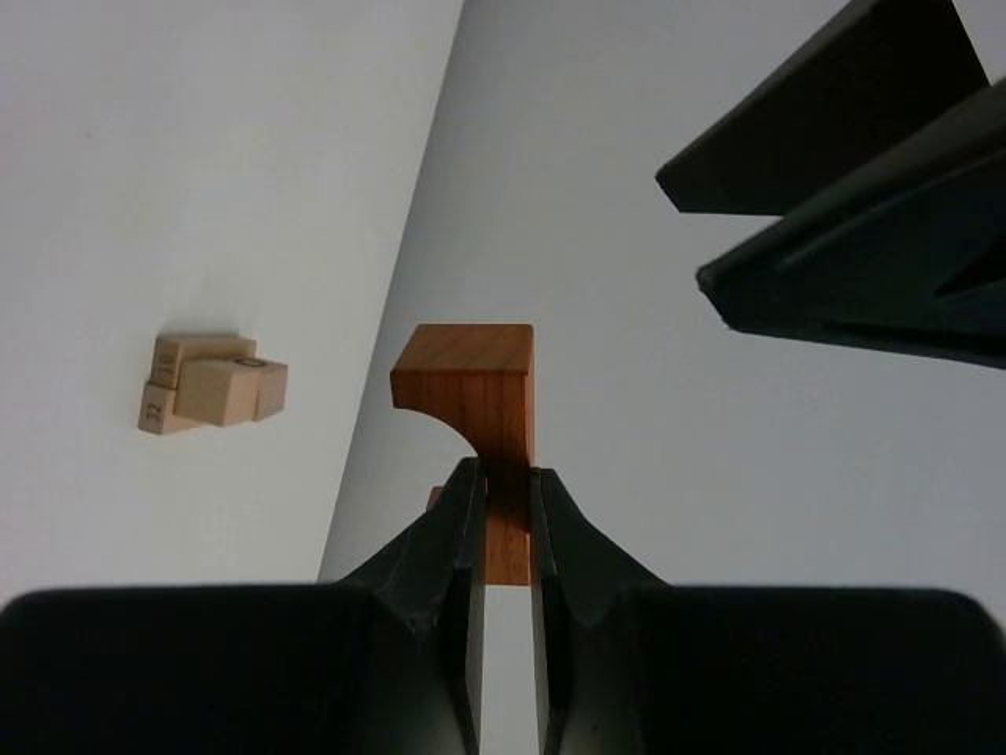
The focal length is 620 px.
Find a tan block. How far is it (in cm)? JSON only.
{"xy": [159, 417], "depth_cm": 32.0}
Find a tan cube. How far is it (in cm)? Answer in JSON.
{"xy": [222, 392], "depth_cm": 32.1}
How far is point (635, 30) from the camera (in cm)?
71.2
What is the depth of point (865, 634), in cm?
3.2
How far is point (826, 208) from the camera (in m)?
0.094
